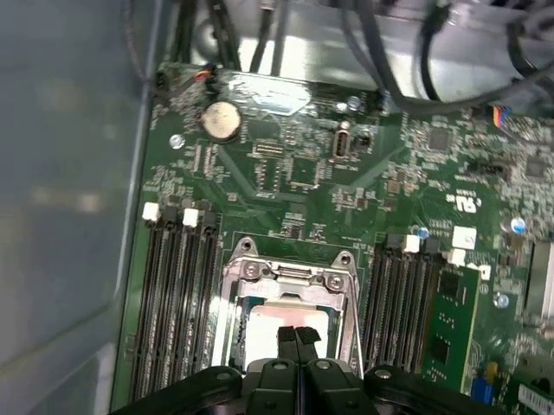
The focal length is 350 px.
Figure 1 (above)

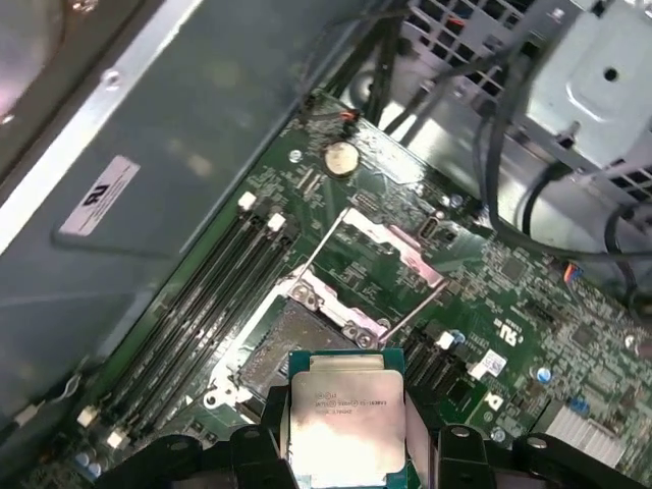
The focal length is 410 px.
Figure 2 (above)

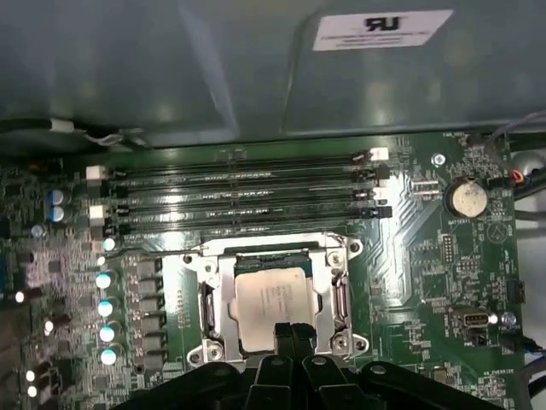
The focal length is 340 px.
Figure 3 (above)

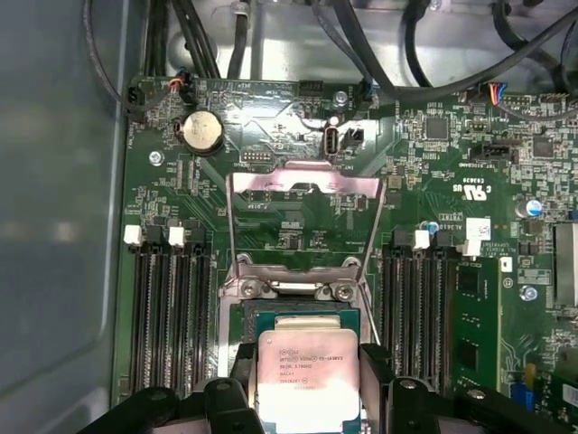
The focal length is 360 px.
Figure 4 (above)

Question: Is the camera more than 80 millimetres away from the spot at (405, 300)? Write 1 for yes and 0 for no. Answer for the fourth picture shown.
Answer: 1

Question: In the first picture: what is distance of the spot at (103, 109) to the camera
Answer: roughly 144 millimetres

